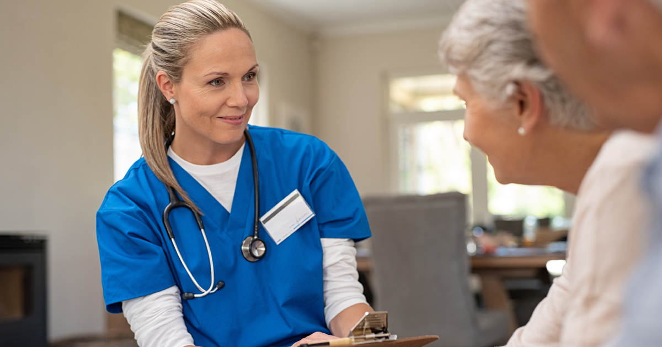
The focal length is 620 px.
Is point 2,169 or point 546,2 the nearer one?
point 546,2

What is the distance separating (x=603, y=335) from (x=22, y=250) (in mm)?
2998

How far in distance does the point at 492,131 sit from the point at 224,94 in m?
0.68

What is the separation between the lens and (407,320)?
266 cm

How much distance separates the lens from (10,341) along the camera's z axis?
2.83m

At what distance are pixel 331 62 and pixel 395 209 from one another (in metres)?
4.73

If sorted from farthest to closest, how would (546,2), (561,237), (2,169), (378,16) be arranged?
(378,16)
(561,237)
(2,169)
(546,2)

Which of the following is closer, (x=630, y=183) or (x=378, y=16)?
(x=630, y=183)

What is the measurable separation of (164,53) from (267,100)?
4.89 meters

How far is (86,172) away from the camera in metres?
3.93

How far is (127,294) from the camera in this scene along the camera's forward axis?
1.20m

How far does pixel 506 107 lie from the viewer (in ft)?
2.43

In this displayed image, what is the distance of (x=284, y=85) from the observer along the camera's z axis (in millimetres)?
6543

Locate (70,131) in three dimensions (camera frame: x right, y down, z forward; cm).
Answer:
(-160, -26, 382)

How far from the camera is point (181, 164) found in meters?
1.39

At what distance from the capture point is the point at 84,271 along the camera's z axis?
12.9 ft

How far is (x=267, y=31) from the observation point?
20.4 ft

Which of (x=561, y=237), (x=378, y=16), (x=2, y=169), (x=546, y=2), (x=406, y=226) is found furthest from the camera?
(x=378, y=16)

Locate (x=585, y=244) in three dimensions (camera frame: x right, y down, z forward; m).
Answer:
(0.22, 0.06, 0.53)

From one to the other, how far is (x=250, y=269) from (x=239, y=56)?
17.8 inches

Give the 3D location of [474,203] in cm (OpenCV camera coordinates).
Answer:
(152, 32, 659)

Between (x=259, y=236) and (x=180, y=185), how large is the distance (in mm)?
208

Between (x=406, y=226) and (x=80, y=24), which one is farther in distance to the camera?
(x=80, y=24)
